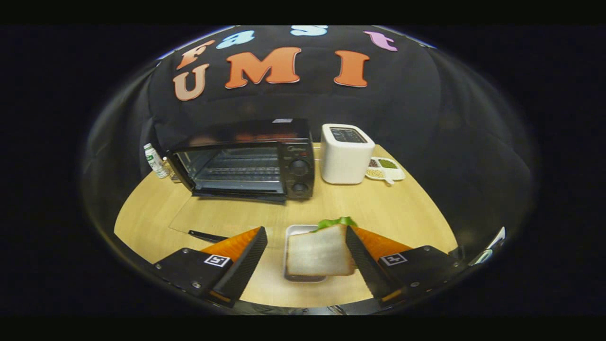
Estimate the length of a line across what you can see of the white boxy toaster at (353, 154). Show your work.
Actual span: about 12.3 cm
Opposite edges: (322, 153), (372, 155)
Apparent span = sqrt((372 - 322)^2 + (155 - 153)^2) = 50 px
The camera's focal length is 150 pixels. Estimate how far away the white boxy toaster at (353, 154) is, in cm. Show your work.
Depth = focal length * actual span / apparent span = 150 * 12.3 / 50 = 36.9 cm
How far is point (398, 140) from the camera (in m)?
0.760
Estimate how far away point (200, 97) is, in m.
0.591
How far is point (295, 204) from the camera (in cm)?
38.0
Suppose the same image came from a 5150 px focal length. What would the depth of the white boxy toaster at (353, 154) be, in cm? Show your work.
Depth = focal length * actual span / apparent span = 5150 * 12.3 / 50 = 1266.9 cm
